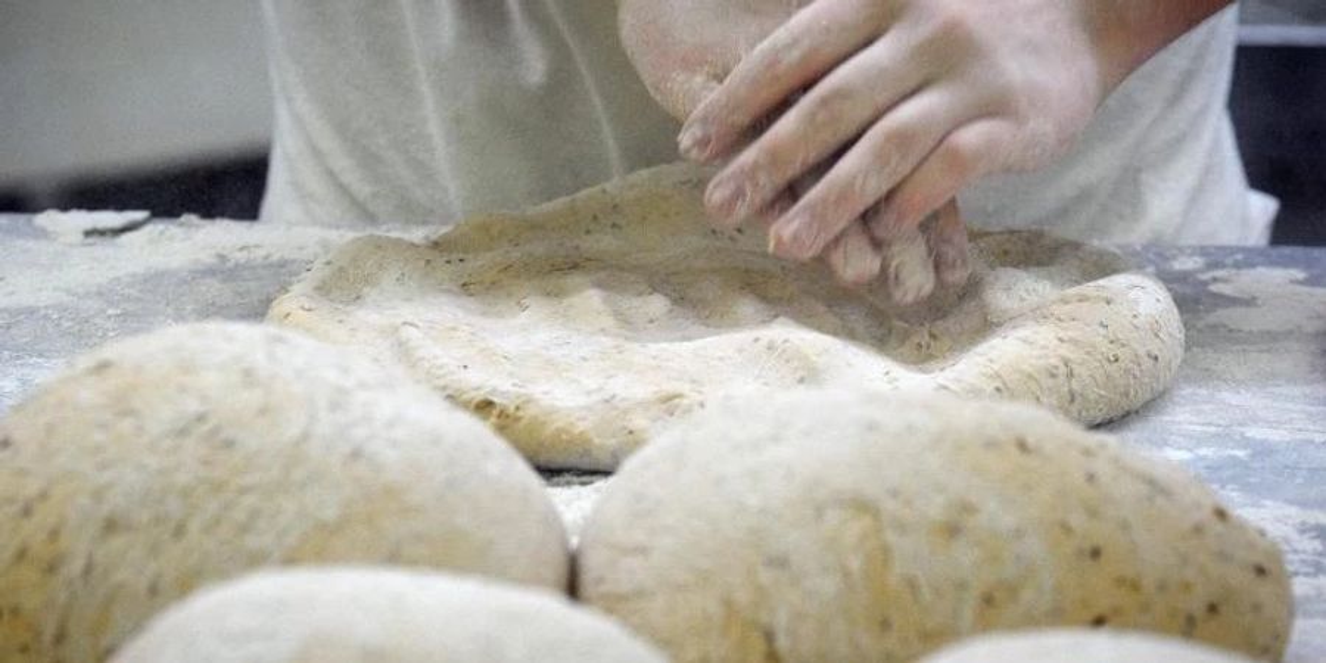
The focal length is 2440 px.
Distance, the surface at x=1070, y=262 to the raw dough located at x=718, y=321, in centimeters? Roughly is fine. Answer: 14 cm
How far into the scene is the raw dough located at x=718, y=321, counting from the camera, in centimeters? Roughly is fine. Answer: 88 cm
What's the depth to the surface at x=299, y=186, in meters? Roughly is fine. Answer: 1.17 m
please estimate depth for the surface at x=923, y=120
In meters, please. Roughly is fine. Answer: 0.83 m
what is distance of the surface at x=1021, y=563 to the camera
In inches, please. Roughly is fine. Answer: 23 in
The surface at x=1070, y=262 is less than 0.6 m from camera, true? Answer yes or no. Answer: no
